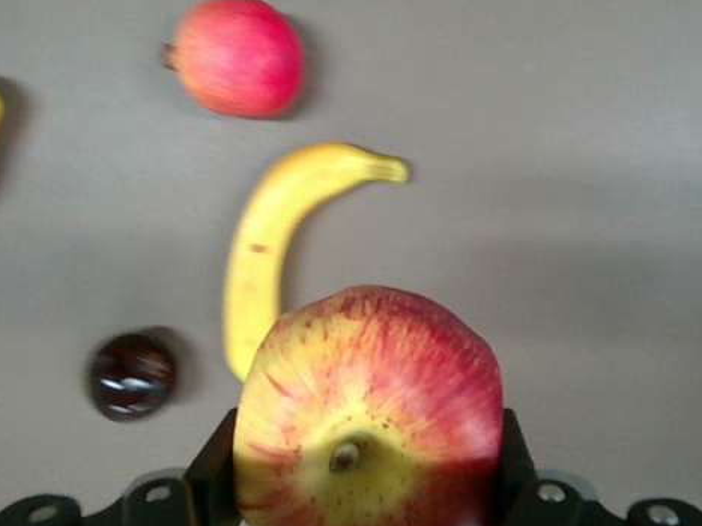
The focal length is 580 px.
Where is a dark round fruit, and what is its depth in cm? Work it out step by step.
Position in the image: (133, 374)
Edge pixels: (118, 336), (145, 415)
Size in the image = √((145 - 118)² + (415 - 336)²) = 83 px
Physical size ≈ 5.7 cm
Depth = focal length · physical size / size in the image = 580 · 5.7 / 83 = 39.8 cm
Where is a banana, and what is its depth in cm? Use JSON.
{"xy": [316, 172], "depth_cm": 38.6}
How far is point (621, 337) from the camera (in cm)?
43.8
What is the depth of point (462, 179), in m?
0.422
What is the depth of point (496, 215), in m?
0.425
